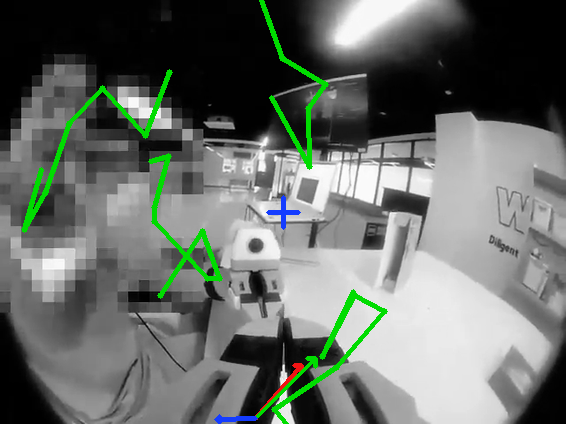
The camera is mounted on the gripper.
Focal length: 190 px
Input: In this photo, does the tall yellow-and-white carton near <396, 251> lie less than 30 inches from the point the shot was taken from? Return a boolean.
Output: true
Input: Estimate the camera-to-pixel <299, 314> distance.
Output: roughly 15.3 inches
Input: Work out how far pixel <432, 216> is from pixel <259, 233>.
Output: roughly 122.1 inches
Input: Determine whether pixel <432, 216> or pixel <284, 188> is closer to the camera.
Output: pixel <432, 216>
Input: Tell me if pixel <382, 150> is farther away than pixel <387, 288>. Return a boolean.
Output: true
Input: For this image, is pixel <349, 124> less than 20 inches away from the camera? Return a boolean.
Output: false
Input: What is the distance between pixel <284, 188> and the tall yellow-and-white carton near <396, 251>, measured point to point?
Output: roughly 172.7 inches
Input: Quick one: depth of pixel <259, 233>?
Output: roughly 10.7 inches
